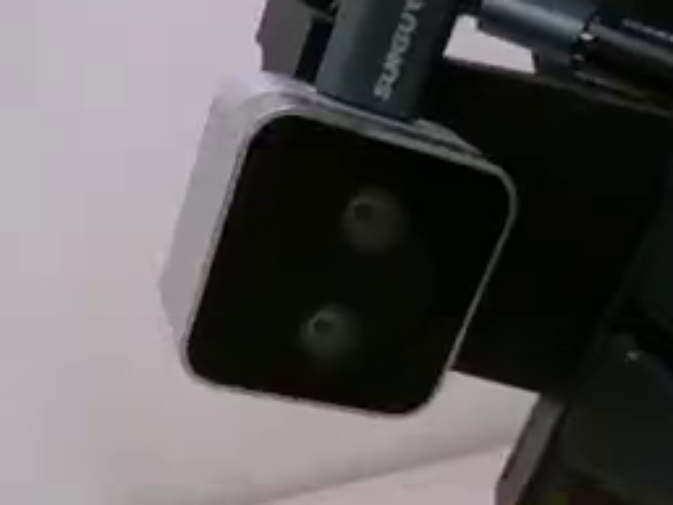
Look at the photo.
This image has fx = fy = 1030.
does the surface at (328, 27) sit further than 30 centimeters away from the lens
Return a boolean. false
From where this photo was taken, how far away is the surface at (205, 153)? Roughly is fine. About 15 centimeters.
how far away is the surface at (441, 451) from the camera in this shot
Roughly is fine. Looks like 97 centimeters.
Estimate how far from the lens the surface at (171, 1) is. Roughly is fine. That's 86 centimeters.
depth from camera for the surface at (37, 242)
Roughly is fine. I'd estimate 91 centimeters.
